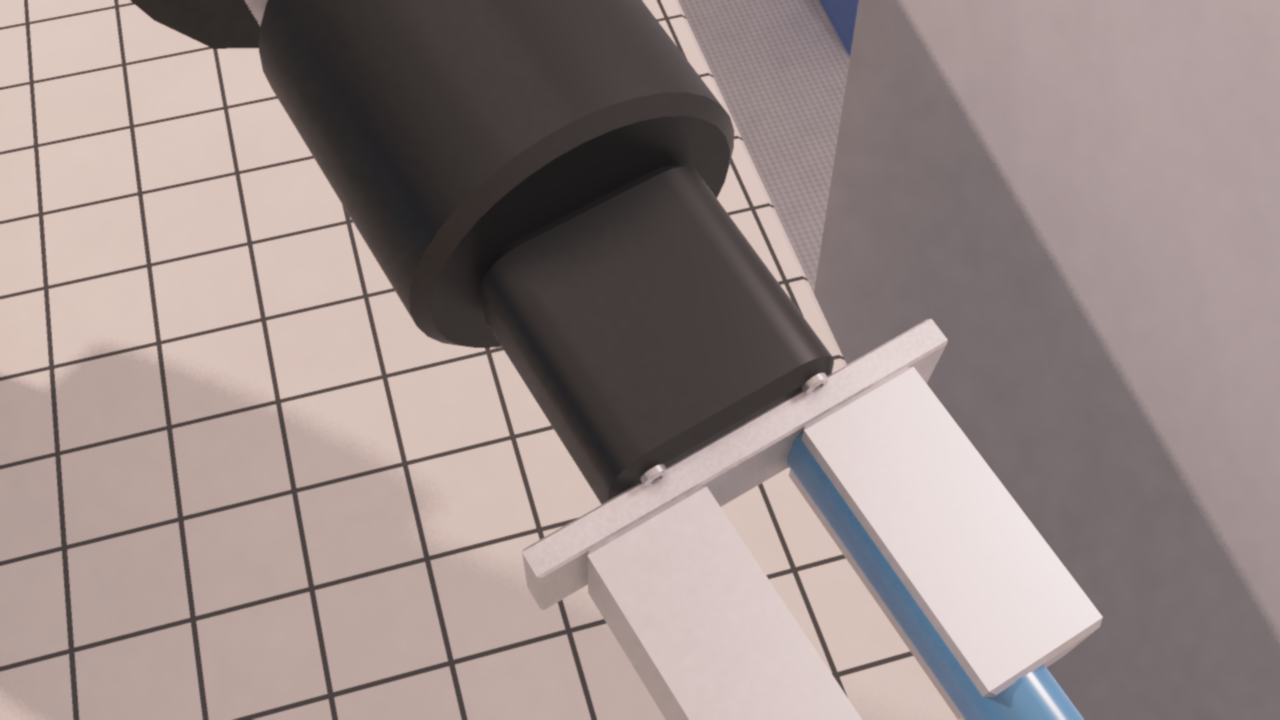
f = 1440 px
deeper object, the point at column 67, row 424 vs the point at column 647, row 128: the point at column 67, row 424
the point at column 485, row 116 to the point at column 67, row 424 dist: 31.7 cm
the point at column 485, row 116 depth value: 25.3 cm
distance camera to the point at column 475, row 191: 25.2 cm
camera range to the point at column 59, row 229: 56.2 cm
direct distance the point at column 475, row 191–the point at column 647, row 128: 3.4 cm
the point at column 59, row 229 to the point at column 352, row 69 straight line: 34.2 cm
